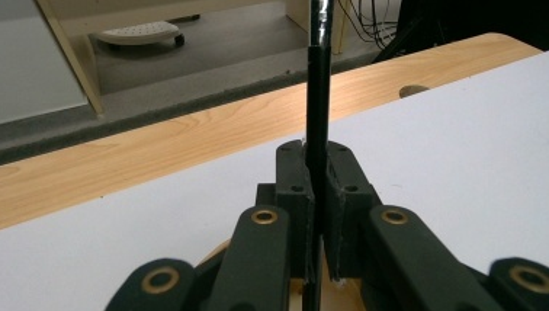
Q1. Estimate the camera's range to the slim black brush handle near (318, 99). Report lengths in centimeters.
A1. About 8.9 cm

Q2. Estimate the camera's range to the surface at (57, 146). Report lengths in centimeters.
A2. About 116.7 cm

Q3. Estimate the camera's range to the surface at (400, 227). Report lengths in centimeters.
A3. About 6.8 cm

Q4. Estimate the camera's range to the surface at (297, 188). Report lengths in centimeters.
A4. About 8.3 cm

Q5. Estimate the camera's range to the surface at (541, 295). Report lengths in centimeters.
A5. About 5.3 cm

